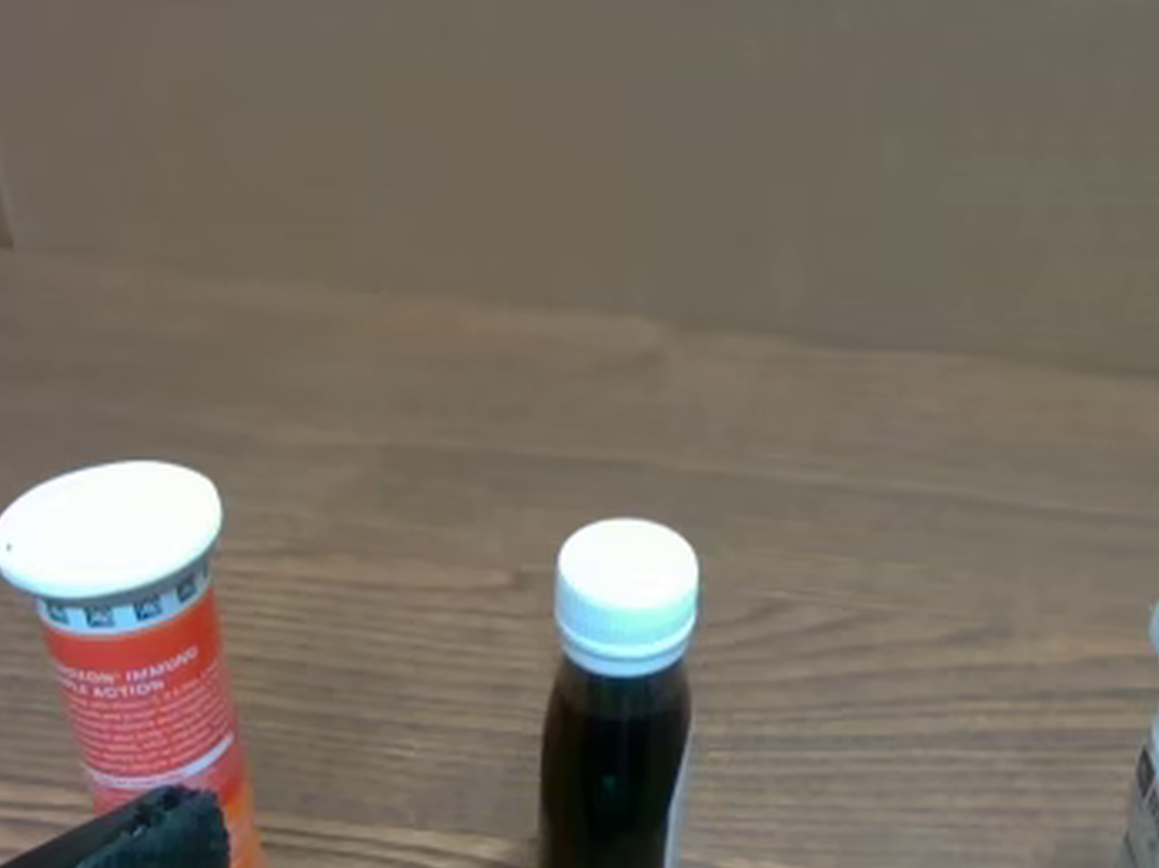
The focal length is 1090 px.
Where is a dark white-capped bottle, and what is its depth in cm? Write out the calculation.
Pixel: (626, 565)
Edges: (546, 743), (686, 755)
Apparent span = √((686 - 546)² + (755 - 743)²) = 141 px
Physical span ≈ 3.0 cm
Depth = focal length × physical span / apparent span = 1090 × 3.0 / 141 = 23.2 cm
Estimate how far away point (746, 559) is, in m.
0.421
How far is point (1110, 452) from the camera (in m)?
0.527
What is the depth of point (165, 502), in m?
0.183
